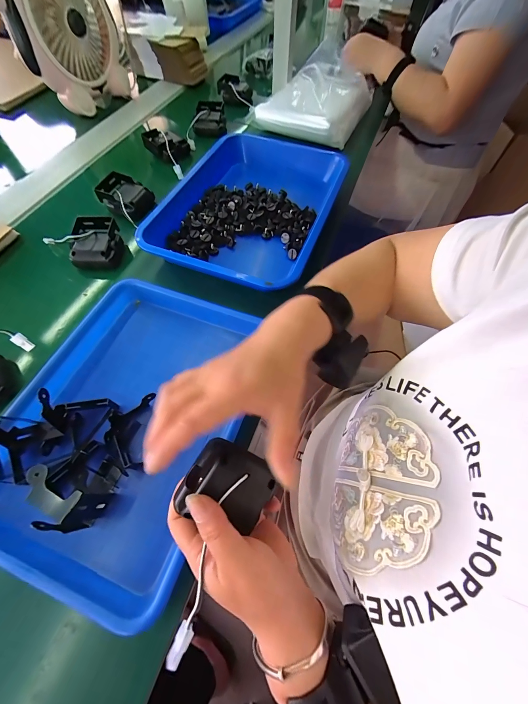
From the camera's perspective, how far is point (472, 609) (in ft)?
0.507

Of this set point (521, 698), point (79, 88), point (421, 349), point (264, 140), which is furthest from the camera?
point (79, 88)

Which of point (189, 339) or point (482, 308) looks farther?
point (189, 339)

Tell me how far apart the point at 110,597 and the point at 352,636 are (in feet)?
0.665

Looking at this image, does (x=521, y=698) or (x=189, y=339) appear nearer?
(x=521, y=698)

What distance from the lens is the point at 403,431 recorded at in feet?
0.762

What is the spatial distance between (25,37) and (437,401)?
98.0 cm

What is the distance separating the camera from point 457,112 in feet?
2.267

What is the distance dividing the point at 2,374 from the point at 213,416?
0.345m

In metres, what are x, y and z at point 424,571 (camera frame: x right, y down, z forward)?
(0.104, 0.143, 0.180)

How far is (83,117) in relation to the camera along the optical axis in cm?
69.0

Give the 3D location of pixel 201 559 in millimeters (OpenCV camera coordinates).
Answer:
(-47, 157, 209)

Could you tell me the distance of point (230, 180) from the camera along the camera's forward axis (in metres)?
0.590

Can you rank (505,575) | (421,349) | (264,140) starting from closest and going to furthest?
(505,575) → (421,349) → (264,140)

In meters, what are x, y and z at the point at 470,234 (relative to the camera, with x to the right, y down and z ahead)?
(0.181, -0.103, 0.243)

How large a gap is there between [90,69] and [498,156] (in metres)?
1.473

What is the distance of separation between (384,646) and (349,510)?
82 millimetres

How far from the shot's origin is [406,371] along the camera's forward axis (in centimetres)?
25.0

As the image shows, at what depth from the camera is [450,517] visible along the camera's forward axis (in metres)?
0.191

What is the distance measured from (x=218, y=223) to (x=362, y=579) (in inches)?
19.32

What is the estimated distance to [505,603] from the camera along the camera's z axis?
14.6cm

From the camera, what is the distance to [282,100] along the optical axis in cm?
61.9

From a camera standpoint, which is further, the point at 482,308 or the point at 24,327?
the point at 24,327
